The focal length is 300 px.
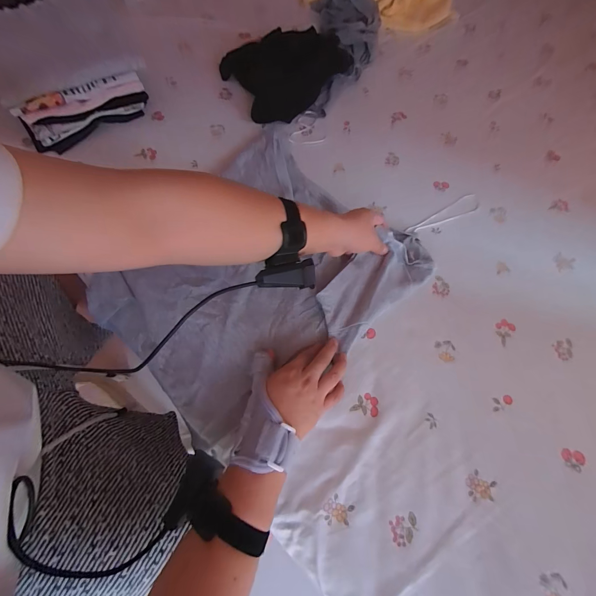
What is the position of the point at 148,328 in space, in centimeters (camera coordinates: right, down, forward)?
(-22.1, 4.5, 44.9)

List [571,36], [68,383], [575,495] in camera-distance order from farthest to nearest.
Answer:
[571,36] > [68,383] > [575,495]

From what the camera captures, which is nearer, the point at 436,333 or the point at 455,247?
the point at 436,333

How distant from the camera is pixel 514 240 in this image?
1.714ft

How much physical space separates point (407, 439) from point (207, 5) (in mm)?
1004

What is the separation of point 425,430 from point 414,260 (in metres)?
0.254

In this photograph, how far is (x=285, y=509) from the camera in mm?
371

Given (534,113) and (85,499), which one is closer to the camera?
(85,499)

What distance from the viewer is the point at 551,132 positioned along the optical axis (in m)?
0.612

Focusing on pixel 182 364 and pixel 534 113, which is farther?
pixel 534 113

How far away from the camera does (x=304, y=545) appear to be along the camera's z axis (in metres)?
0.363

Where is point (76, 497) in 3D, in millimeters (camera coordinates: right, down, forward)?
(-269, 243, 369)

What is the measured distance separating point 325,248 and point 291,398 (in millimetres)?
212

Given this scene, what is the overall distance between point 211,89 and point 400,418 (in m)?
0.731

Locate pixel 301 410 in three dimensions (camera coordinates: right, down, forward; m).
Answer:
(0.004, 0.134, 0.362)

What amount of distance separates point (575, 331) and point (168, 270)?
0.618m

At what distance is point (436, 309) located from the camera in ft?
1.532

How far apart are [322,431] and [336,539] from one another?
0.116 metres

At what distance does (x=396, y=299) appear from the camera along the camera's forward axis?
45.8 centimetres

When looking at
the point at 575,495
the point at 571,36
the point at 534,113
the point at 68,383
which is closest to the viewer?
the point at 575,495

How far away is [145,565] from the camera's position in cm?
36.6

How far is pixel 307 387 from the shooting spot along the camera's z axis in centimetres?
37.6

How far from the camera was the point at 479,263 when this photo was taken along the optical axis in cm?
50.6
